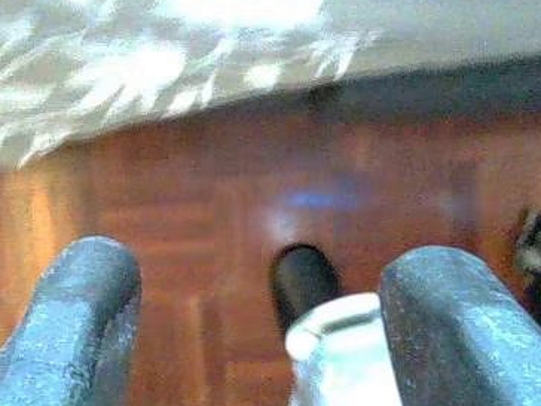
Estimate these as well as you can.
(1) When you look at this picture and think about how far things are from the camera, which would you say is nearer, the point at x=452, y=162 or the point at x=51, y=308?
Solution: the point at x=51, y=308
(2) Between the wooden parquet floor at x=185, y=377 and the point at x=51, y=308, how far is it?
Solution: ~63.9 centimetres
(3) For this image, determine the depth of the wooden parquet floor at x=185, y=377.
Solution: ~67.8 centimetres
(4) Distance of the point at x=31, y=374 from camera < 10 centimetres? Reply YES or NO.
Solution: YES
